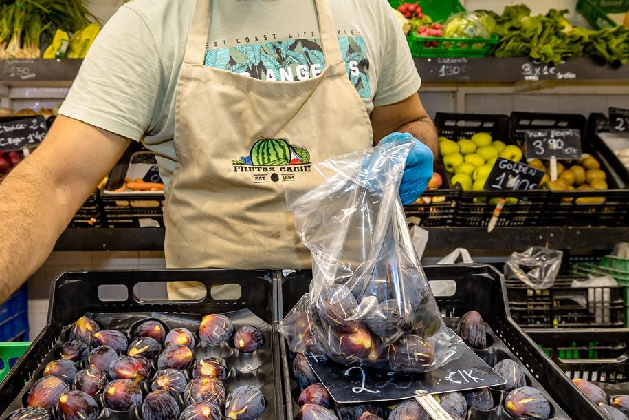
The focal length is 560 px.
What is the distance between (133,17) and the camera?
5.33 ft

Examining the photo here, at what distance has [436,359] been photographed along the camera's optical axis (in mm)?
1182

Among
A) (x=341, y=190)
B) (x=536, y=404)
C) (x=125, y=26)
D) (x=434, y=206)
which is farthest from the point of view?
(x=434, y=206)

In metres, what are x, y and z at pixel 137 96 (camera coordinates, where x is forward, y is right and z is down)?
(1.59, -0.52, -0.33)

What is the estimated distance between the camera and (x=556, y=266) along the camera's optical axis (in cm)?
313

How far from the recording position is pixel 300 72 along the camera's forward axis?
1767mm

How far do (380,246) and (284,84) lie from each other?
696 mm

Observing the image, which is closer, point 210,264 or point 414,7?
point 210,264

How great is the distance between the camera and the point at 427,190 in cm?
323

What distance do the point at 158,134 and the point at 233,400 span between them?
3.35 ft

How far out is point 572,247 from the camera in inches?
130

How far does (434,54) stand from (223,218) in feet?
6.33

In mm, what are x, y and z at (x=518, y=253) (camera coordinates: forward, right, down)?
(3408, 1153, 242)

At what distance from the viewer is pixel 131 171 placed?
3720 millimetres

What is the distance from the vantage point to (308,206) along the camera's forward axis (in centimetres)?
130

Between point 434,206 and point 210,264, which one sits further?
point 434,206

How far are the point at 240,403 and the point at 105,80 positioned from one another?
1.00 meters

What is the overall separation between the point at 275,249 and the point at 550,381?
881 mm

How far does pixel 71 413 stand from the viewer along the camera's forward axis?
99 centimetres

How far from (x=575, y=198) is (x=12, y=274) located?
2.97m

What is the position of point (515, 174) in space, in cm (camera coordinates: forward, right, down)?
(326, 109, -20)

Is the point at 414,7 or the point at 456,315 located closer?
the point at 456,315

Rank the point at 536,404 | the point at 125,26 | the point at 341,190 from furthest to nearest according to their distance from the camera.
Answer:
the point at 125,26 → the point at 341,190 → the point at 536,404
